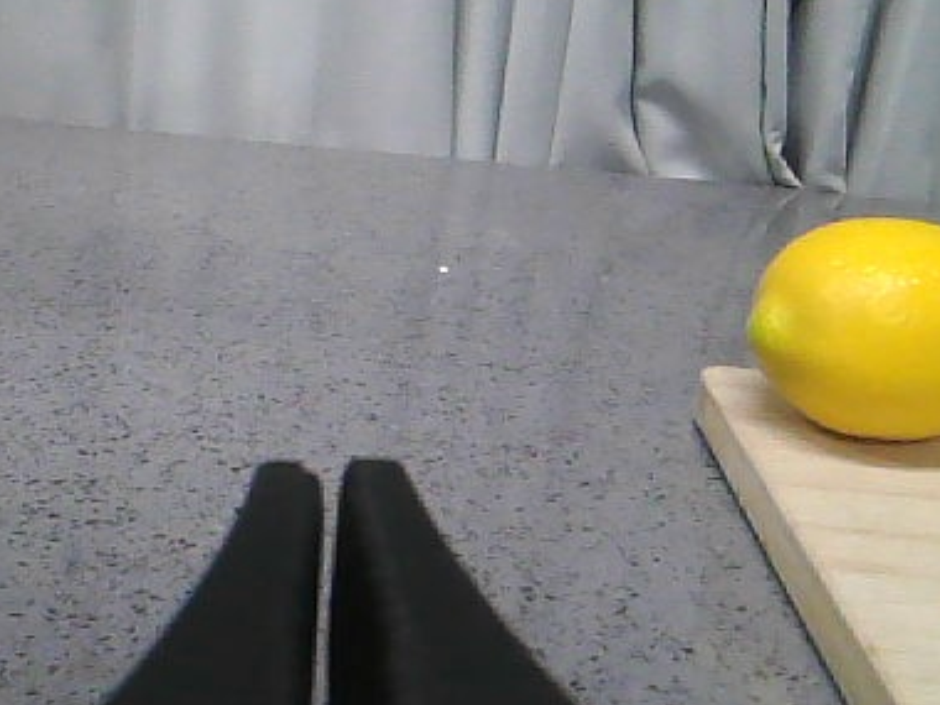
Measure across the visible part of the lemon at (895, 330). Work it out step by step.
Real span ≈ 6.4 cm
Endpoints: (895, 218), (895, 439)
Span in pixels = 439 − 218 = 221 px
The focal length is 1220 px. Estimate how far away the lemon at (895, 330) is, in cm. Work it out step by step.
Distance from the camera = focal length × real span ÷ span in pixels = 1220 × 6.4 ÷ 221 = 35.3 cm
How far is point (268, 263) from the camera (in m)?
0.523
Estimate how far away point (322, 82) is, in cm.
71.5
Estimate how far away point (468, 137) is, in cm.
73.1
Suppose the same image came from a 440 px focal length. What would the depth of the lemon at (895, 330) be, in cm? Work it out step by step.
Distance from the camera = focal length × real span ÷ span in pixels = 440 × 6.4 ÷ 221 = 12.7 cm
